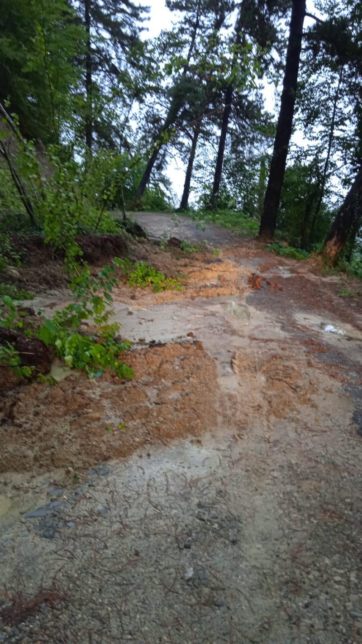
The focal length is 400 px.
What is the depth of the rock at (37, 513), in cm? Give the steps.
Endpoints: (24, 517), (46, 509)
Real size ≈ 12.3 cm
Apparent size = √((46 - 24)² + (517 - 509)²) = 23 px
Distance from the camera = focal length × real size / apparent size = 400 × 12.3 / 23 = 213.9 cm
